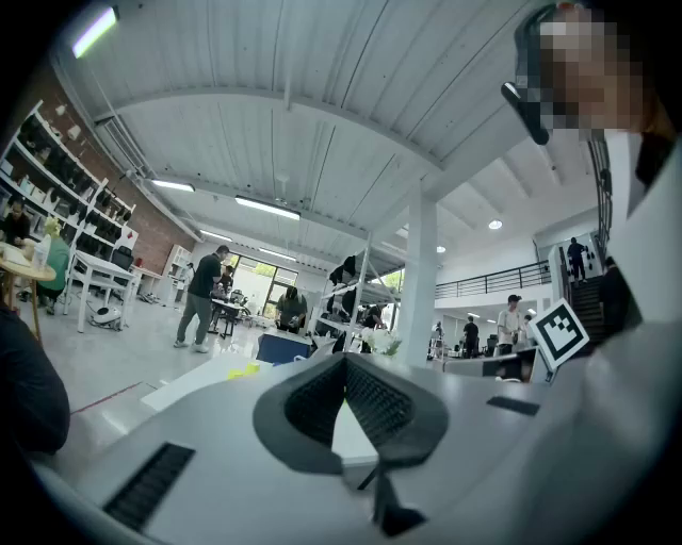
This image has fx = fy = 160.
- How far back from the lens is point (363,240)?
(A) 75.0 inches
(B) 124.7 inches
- (B)
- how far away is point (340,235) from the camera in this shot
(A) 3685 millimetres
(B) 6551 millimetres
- (A)
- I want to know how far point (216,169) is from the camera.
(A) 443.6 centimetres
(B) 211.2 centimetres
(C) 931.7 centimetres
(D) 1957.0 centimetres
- (B)
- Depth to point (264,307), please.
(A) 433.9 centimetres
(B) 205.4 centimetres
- (A)
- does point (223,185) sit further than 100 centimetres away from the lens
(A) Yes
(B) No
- (A)
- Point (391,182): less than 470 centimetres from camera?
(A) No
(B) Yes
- (B)
